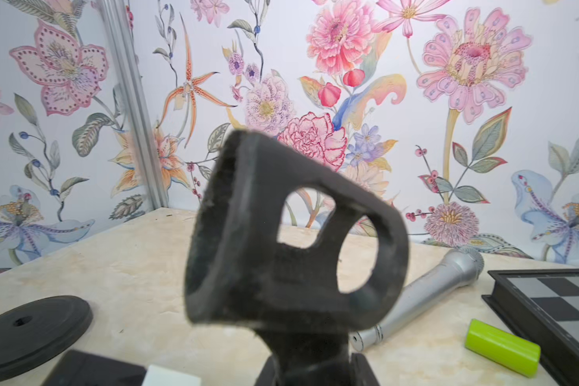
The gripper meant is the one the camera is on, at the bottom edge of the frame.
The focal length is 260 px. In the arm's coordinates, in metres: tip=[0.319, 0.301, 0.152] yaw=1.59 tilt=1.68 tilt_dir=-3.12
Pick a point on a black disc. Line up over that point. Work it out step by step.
Black disc: at (28, 334)
Where the gripper would land: below the image
Offset right in the image ≈ -0.319 m
Offset up in the image ≈ 0.155 m
Image right, in the arm's axes = (cos(yaw), sin(yaw)) = (cos(1.59), sin(1.59)) = (-0.019, 1.000)
Image up, in the arm's axes = (-sin(yaw), cos(yaw)) = (-1.000, -0.019)
Move = offset right × image right + offset up × image up = -0.319 × (-0.019, 1.000) + 0.155 × (-1.000, -0.019) = (-0.149, -0.322) m
Goal = tip + move = (0.319, 0.301) + (-0.149, -0.322) = (0.170, -0.021) m
Distance to move = √((-0.149)² + (-0.322)²) = 0.355 m
Already lined up (within 0.02 m)? 0.355 ≥ 0.02, so no
